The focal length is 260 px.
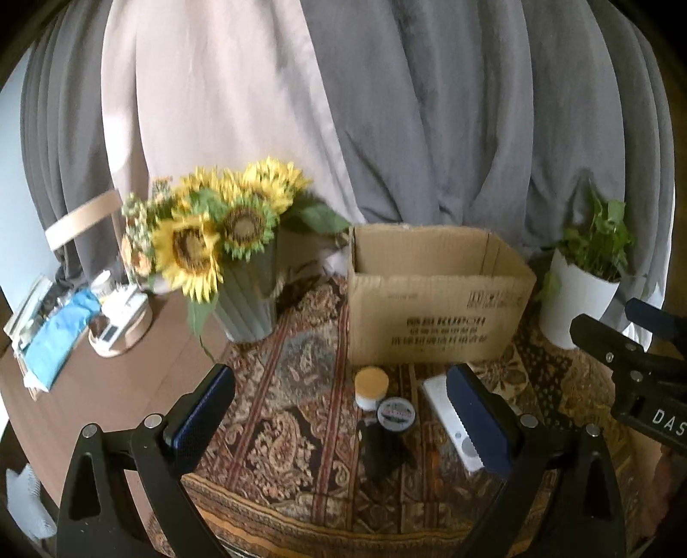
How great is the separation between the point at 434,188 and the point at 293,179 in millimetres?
216

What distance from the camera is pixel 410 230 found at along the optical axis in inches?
14.88

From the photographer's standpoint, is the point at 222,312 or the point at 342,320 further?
the point at 342,320

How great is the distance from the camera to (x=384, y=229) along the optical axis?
38.1 centimetres

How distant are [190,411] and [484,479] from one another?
0.970 ft

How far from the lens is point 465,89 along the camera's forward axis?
27.5 cm

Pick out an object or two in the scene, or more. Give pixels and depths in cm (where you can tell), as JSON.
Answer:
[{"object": "patterned rug", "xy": [278, 420], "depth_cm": 28.8}, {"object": "brown counter", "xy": [107, 386]}, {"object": "round tray", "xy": [133, 335], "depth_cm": 39.0}, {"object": "blue cloth", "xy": [56, 335]}]

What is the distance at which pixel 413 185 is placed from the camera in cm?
37.0

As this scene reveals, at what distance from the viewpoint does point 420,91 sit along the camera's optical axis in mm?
290

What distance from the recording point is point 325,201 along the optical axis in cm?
41.8

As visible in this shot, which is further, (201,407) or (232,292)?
(232,292)

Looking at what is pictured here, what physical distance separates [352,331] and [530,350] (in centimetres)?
30.2

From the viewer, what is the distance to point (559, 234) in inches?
15.00

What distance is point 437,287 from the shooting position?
0.870ft

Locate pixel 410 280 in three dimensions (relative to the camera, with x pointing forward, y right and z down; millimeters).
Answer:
(263, 72, -10)

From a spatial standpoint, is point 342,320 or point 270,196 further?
point 342,320

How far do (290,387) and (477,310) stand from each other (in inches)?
10.05

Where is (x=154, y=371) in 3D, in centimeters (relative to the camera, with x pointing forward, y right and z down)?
(34.8, -31.2, 13.4)
